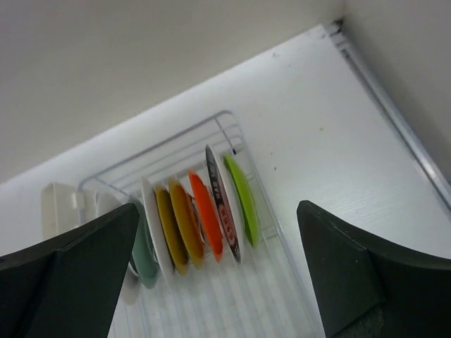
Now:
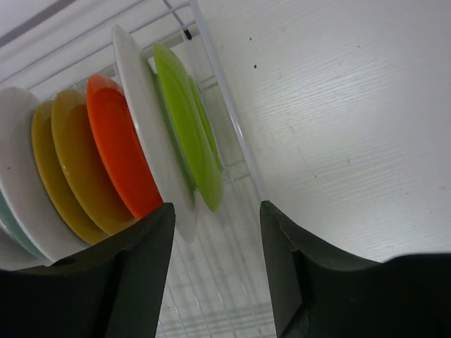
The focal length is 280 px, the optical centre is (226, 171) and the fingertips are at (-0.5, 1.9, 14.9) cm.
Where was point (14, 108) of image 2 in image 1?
[145, 185]
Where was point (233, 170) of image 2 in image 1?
[264, 233]
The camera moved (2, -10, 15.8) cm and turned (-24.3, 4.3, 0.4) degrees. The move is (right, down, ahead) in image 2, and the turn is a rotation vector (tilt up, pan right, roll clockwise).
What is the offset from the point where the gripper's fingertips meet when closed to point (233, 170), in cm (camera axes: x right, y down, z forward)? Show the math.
Same point in image 1: (264, 233)
Lens distortion: small
Corrected for the turn = (264, 233) rotated by (24.3, -4.3, -0.4) degrees = (242, 112)
Shift in y = 112 - 170 = -58 px
Pixels from centre = 112 - 171 = -59 px
Depth = (focal length * move down - pixels from centre * move ahead) / shift = (280 * (-10) - (-59) * 15.8) / (-58) = (-2800 - (-932.2)) / (-58) = -1867.8 / (-58) = 32.2 cm
Right of the camera = (x - centre x) * depth / focal length = (233 - 226) * 32.2 / 280 = 0.8 cm
Down from the camera = (y - centre y) * depth / focal length = (170 - 171) * 32.2 / 280 = -0.1 cm
Offset = (right, down, depth) - fingertips = (0.8, -0.1, 32.2) - (-0.5, 1.9, 14.9) = (1.3, -2.0, 17.3) cm
Is that point where the fingertips would close? no
